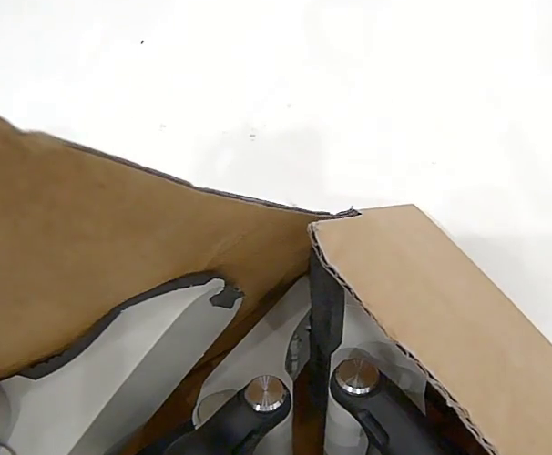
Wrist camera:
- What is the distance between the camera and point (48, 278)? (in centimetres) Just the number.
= 6.1
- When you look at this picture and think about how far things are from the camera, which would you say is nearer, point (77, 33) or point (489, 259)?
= point (489, 259)
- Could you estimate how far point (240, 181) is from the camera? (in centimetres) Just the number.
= 22.8
